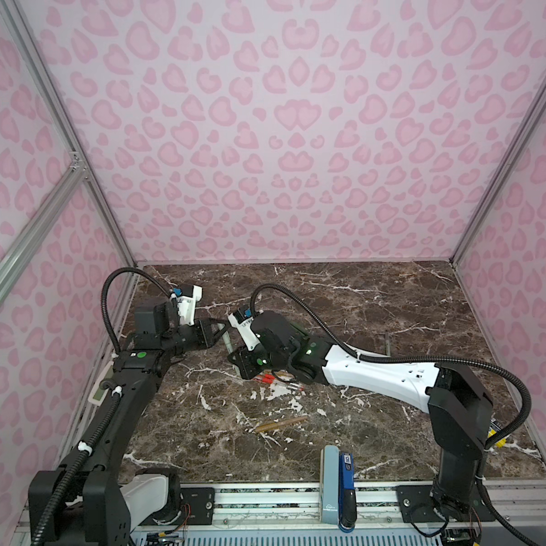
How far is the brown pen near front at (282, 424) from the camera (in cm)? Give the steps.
Endpoints: (255, 430), (308, 417)
Real size ≈ 14.0 cm
Size in the image = √((308 − 255)² + (430 − 417)²) = 55 px
Focal length ≈ 340 px
Distance = focal length × real size / size in the image = 340 × 14.0 / 55 = 86.5 cm
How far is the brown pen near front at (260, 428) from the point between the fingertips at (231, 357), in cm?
20.6
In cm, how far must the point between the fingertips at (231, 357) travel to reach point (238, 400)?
16.5
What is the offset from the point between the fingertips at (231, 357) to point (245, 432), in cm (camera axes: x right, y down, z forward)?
3.1, 19.9, 4.6
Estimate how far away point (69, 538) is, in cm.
40.4
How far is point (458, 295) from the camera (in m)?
1.132
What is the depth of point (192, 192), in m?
1.058
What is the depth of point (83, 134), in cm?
91.4
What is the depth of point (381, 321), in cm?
106.6
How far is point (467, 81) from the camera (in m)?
0.828
